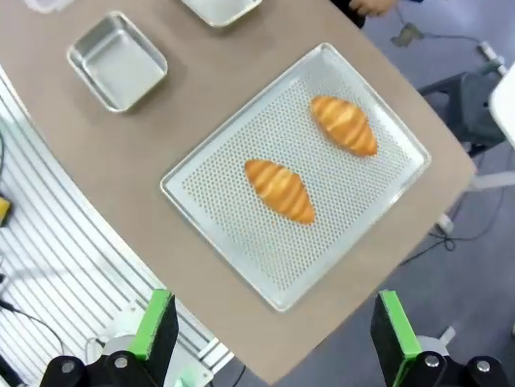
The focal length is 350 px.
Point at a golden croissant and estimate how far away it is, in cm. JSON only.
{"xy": [279, 187], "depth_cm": 55.7}
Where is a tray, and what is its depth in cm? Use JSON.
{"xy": [281, 255], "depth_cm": 59.8}
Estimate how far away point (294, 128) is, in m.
0.614
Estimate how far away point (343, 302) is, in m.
0.609
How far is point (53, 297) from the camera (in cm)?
66.7
